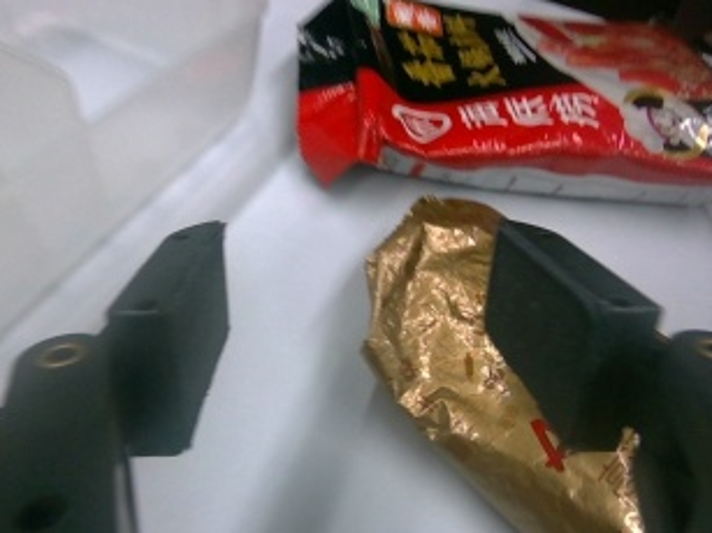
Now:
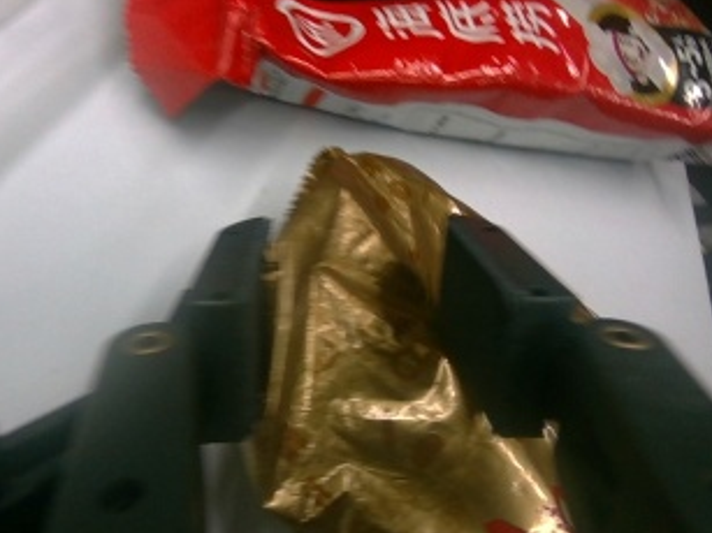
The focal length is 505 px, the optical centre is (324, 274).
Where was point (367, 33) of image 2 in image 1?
[453, 126]
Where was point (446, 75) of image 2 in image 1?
[510, 149]
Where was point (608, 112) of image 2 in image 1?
[646, 167]
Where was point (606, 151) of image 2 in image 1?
[654, 197]
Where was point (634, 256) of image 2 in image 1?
[684, 278]
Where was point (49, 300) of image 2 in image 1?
[260, 291]
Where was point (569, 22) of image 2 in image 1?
[605, 105]
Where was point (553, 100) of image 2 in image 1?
[596, 161]
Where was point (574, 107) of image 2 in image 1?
[615, 165]
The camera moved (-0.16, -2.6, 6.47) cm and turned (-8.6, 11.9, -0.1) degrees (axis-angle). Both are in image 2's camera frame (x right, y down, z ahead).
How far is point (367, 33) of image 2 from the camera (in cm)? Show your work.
In image 1: (453, 126)
Lens distortion: small
Corrected for the turn = (453, 126) rotated by (8.6, -11.9, 0.1) degrees = (350, 45)
Parallax in x = 350 - 367 = -17 px
Pixels from centre = 350 - 324 = 26 px
Depth = (focal length * move right - pixels from centre * move ahead) / parallax = (505 * (-0.16) - 26 * 6.47) / (-17) = (-80.8 - 168.22) / (-17) = -249.02 / (-17) = 14.6 cm
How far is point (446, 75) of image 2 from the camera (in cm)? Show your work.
In image 1: (510, 149)
Lens distortion: small
Corrected for the turn = (510, 149) rotated by (8.6, -11.9, 0.1) degrees = (404, 74)
Parallax in x = 404 - 446 = -42 px
Pixels from centre = 404 - 324 = 80 px
Depth = (focal length * move right - pixels from centre * move ahead) / parallax = (505 * (-0.16) - 80 * 6.47) / (-42) = (-80.8 - 517.6) / (-42) = -598.4 / (-42) = 14.2 cm
